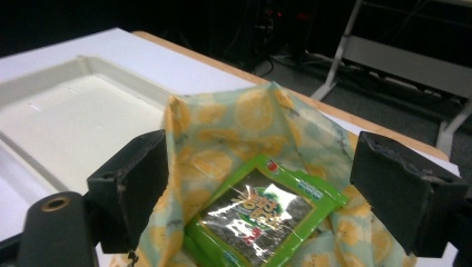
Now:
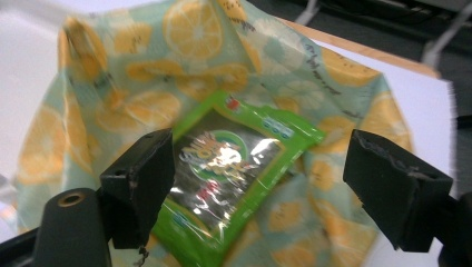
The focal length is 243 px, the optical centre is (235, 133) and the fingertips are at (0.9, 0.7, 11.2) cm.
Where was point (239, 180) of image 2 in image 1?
[278, 230]
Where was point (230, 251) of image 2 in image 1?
out of view
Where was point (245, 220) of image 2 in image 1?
[282, 265]
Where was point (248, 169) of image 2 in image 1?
[285, 222]
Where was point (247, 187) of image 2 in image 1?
[285, 236]
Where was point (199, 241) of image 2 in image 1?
out of view
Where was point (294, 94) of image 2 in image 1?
[323, 163]
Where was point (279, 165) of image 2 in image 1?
[312, 221]
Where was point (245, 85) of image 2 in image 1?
[279, 151]
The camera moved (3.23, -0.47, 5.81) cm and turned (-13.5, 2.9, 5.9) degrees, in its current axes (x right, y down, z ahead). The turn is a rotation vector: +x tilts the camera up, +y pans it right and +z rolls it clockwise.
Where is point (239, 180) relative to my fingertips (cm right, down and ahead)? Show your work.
Same point in image 1: (278, 230)
Lens distortion: small
With the camera's turn undone = (278, 230) rotated by (13.5, -2.9, -5.9) degrees = (269, 164)
Disparity in x = 269 - 239 = 30 px
Pixels from centre = 269 - 235 = 34 px
Depth = (focal length * move right - pixels from centre * move ahead) / disparity = (243 * 3.23 - 34 * 5.81) / 30 = (784.89 - 197.54) / 30 = 587.35 / 30 = 19.6 cm
Right of the camera = (x - centre x) * depth / focal length = (239 - 235) * 19.6 / 243 = 0.3 cm
Down from the camera = (y - centre y) * depth / focal length = (180 - 133) * 19.6 / 243 = 3.8 cm
From the fingertips = (right, down, depth) - fingertips = (0.3, 3.8, 19.6) - (0.9, 0.7, 11.2) = (-0.6, 3.1, 8.4) cm
Would closing now pinch that exact spot? no
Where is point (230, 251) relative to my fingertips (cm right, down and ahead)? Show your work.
Same point in image 1: out of view, so can't triangulate
Estimated depth ~ 16.7 cm
Right of the camera = (x - centre x) * depth / focal length = (230 - 235) * 16.7 / 243 = -0.3 cm
Down from the camera = (y - centre y) * depth / focal length = (251 - 133) * 16.7 / 243 = 8.1 cm
From the fingertips = (right, down, depth) - fingertips = (-0.3, 8.1, 16.7) - (0.9, 0.7, 11.2) = (-1.2, 7.4, 5.5) cm
Would closing now pinch that exact spot? no
